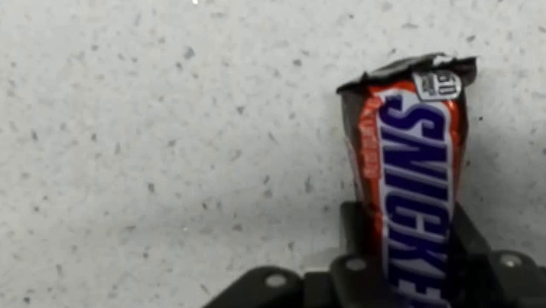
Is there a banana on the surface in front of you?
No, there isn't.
Please verify whether the lens is less than 30cm from the spot at (110, 191). Reply YES or NO.
YES.
What distance is the chocolate bar at (410, 161) from the camera at?
14.1cm.
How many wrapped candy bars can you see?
One.
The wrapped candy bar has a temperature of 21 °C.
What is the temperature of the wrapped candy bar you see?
The wrapped candy bar is at 21 °C.
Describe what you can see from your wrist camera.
A Snickers bar in a brown, red, white and blue wrapper is at the right side of the view, at the black gripper near the bottom edge. Behind it is a light, speckled surface that is otherwise empty.
